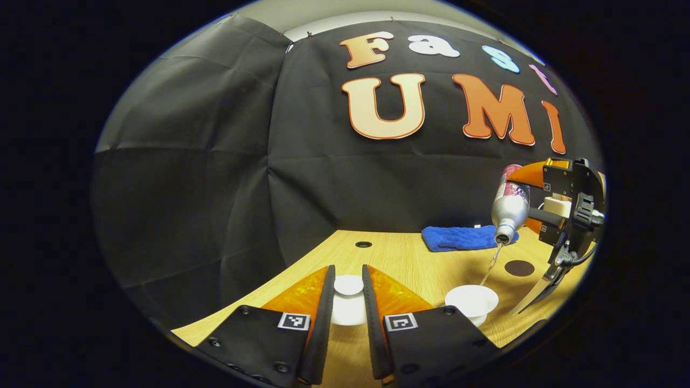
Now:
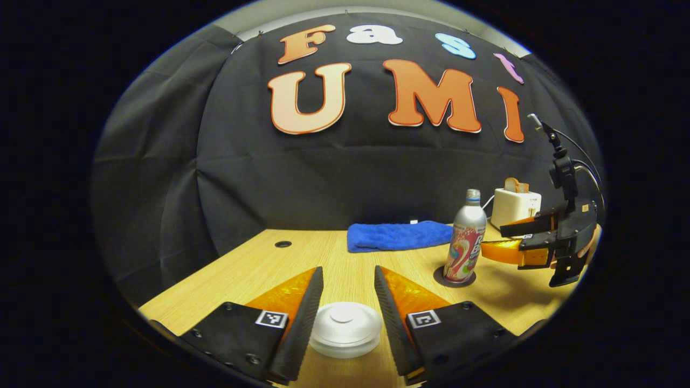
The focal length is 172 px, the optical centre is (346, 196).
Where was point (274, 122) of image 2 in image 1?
[354, 125]
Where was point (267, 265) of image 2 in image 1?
[358, 264]
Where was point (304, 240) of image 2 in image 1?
[382, 241]
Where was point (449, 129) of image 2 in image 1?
[511, 142]
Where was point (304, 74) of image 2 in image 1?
[379, 81]
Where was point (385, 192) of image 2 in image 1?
[458, 198]
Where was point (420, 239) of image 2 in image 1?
[488, 240]
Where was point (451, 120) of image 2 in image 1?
[512, 133]
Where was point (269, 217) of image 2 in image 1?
[344, 219]
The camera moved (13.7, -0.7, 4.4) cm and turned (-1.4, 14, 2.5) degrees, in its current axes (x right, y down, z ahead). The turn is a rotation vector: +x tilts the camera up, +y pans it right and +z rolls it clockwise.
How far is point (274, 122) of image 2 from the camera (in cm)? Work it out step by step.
Match in image 1: (354, 125)
Lens distortion: too large to triangulate
Depth by eye: about 53.0 cm
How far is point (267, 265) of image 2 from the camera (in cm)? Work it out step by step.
Match in image 1: (358, 264)
Lens distortion: too large to triangulate
Depth by eye: about 37.4 cm
